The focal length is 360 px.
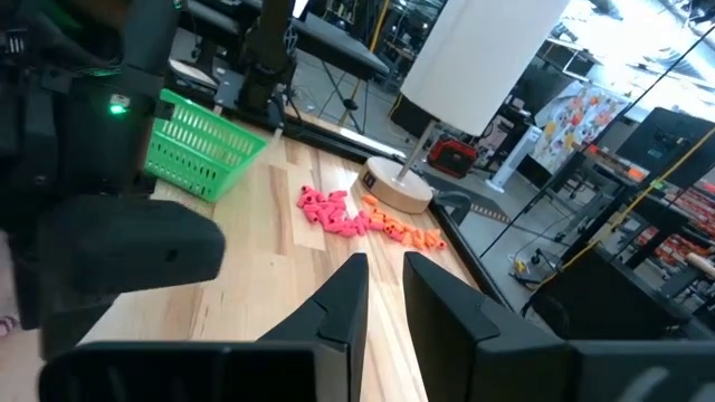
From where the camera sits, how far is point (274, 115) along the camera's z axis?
649 millimetres

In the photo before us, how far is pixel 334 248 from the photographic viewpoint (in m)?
0.448

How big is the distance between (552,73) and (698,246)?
2.380 meters

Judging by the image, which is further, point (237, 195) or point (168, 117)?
point (237, 195)

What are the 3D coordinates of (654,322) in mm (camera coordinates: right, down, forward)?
(1488, 594, 1788)

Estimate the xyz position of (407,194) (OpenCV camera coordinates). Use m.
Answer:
(0.087, -0.014, 0.620)

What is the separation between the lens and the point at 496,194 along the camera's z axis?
4077 millimetres

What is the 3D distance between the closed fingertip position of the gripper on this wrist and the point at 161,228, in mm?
92

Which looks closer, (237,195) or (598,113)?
(237,195)

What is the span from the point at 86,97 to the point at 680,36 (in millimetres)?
5587

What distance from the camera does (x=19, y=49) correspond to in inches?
5.54

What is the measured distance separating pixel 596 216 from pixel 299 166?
10.364ft

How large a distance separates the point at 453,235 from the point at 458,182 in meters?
3.318

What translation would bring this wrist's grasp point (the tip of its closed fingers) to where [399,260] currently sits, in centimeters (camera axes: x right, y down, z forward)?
(4.9, 6.0, 38.7)

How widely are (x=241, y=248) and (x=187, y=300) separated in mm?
89

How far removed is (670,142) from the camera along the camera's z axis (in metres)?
2.146

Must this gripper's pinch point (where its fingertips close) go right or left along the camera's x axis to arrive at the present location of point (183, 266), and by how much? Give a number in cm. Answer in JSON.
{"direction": "left", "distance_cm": 8.2}

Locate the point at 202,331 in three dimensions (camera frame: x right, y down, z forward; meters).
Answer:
(-0.118, 0.098, 0.276)

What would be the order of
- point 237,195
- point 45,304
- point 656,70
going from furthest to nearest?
1. point 656,70
2. point 237,195
3. point 45,304

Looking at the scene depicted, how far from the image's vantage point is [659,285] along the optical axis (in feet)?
6.926

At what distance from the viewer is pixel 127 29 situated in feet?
0.545

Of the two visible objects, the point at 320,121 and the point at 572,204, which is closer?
the point at 320,121

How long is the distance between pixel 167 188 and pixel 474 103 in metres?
0.433

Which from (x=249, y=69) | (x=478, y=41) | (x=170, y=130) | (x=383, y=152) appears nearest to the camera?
(x=170, y=130)

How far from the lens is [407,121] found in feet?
13.379

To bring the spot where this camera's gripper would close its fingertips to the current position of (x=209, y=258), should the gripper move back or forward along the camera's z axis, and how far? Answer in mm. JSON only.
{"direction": "forward", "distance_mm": 49}

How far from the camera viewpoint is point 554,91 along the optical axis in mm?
3886
